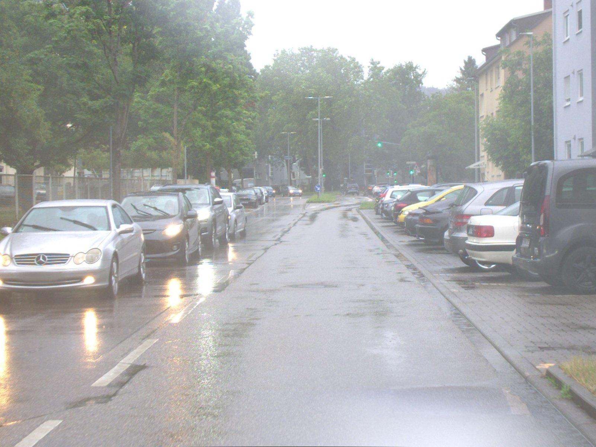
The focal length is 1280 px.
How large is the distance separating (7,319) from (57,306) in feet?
2.28

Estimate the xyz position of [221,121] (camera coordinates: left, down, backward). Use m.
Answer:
(3.91, -5.15, -65.18)

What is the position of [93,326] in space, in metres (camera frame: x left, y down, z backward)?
(2.75, 1.38, -17.15)

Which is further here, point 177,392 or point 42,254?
point 42,254

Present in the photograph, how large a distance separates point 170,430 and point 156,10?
30.4 metres

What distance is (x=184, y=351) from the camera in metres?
11.3

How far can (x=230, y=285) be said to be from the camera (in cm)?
1800

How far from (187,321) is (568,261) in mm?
5638

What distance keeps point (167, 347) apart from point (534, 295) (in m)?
6.16

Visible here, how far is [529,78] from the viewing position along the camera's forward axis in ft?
209

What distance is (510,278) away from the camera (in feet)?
62.2

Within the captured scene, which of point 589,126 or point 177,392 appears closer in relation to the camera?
point 177,392

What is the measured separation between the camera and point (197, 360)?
10.9m

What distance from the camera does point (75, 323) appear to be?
1701 cm

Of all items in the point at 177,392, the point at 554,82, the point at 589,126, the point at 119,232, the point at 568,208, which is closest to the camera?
the point at 177,392

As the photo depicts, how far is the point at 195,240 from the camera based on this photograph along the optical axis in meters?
24.8

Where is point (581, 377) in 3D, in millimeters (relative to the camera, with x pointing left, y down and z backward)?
(-2042, 1105, -9207)

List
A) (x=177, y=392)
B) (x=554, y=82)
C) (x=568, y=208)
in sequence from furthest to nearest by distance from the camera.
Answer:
(x=554, y=82), (x=568, y=208), (x=177, y=392)

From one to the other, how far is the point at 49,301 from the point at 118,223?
169cm

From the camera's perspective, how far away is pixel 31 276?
672 inches

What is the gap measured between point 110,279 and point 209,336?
5.01 m

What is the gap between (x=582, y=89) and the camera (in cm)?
5356
